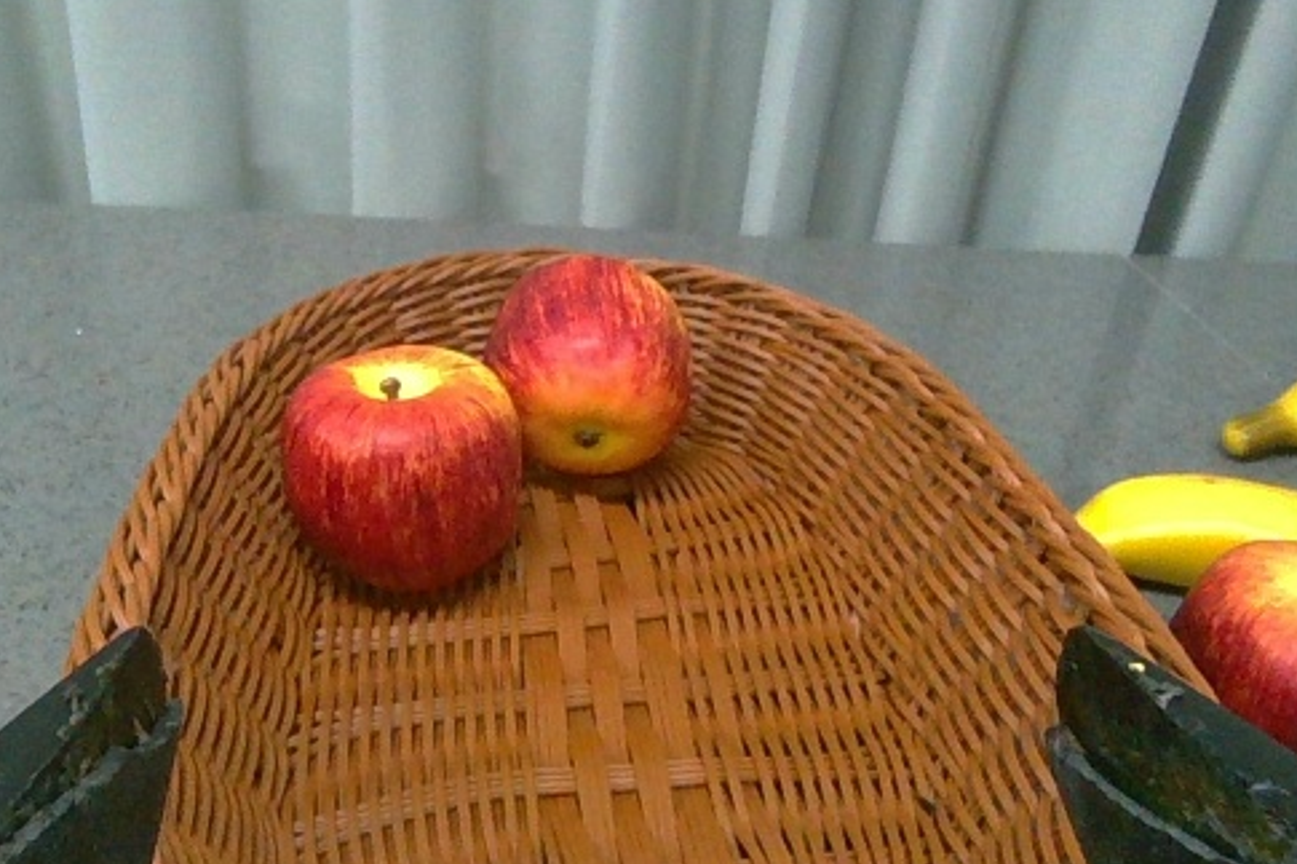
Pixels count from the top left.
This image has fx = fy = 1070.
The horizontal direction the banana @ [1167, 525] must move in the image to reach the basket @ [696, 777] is left.
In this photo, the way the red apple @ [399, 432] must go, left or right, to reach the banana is right.
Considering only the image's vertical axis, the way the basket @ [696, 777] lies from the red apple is down.
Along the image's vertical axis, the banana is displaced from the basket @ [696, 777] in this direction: up.
